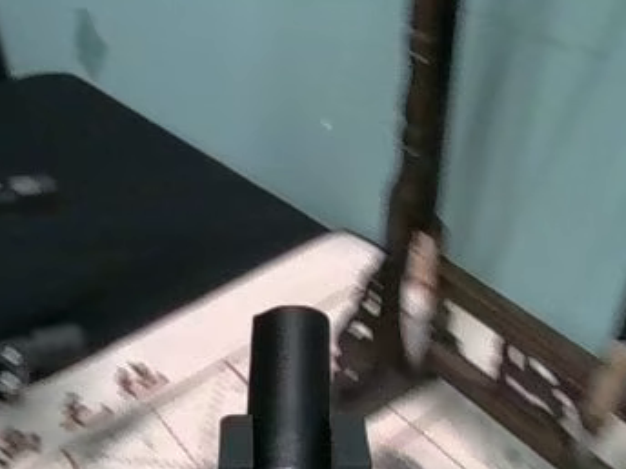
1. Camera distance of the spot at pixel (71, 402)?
About 38.4 centimetres.
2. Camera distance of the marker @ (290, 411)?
About 16.1 centimetres.
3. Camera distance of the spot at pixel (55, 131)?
About 62.9 centimetres.
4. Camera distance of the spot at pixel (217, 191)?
About 54.8 centimetres.
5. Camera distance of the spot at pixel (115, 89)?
About 68.8 centimetres.
